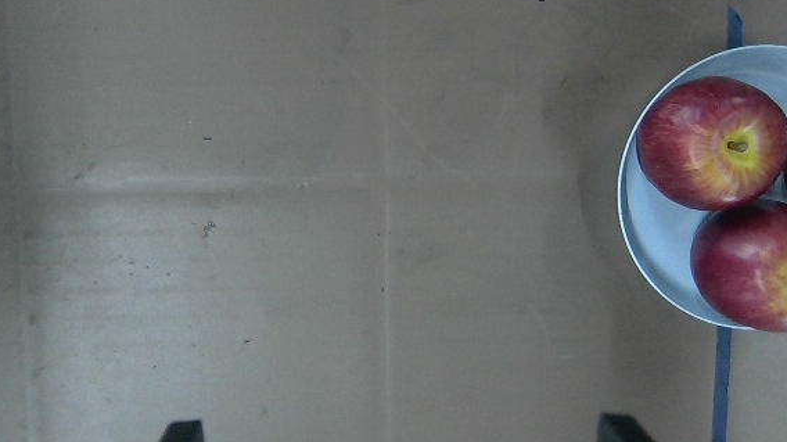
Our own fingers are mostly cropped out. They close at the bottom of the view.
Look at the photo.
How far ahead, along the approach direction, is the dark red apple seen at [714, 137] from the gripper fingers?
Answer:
Approximately 21.0 centimeters.
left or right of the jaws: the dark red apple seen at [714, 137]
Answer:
Right, that's it.
